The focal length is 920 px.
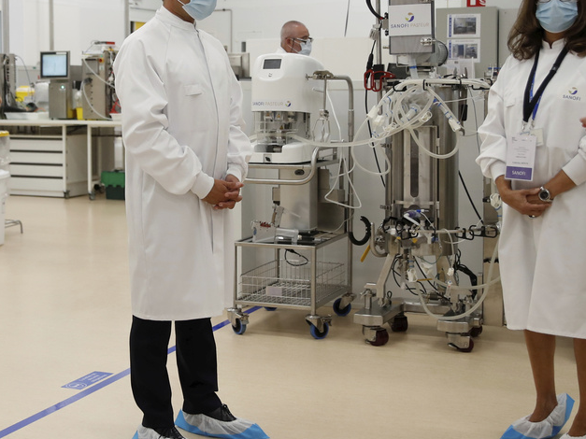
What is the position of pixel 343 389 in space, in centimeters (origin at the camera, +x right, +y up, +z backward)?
(19, -67, -371)

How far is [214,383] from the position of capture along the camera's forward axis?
318cm

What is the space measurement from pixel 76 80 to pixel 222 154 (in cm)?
714

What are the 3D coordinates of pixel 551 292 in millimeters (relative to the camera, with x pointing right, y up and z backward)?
(809, -227, -3057)

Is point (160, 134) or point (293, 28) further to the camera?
point (293, 28)

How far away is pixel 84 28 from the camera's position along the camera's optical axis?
12.6 m

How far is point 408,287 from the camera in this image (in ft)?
14.8

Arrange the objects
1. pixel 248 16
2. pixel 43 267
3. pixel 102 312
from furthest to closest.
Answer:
pixel 248 16 > pixel 43 267 > pixel 102 312

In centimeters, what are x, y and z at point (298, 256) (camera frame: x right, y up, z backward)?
(2, -19, -498)

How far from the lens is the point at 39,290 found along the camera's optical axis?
17.5 ft

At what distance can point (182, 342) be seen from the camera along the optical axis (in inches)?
122

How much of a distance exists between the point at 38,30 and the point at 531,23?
9.74 meters

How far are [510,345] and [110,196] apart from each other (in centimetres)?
607

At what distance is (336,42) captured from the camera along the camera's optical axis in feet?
26.0

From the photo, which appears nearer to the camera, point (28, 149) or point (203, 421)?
point (203, 421)

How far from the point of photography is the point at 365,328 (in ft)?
14.6

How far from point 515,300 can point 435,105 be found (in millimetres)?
1491

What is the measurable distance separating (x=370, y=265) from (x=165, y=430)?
7.67 feet

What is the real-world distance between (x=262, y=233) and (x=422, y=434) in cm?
184

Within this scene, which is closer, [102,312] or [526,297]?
[526,297]

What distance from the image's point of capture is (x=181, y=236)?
9.35ft

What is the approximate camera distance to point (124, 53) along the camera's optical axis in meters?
2.84

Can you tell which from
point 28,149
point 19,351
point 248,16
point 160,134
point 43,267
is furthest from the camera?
point 248,16
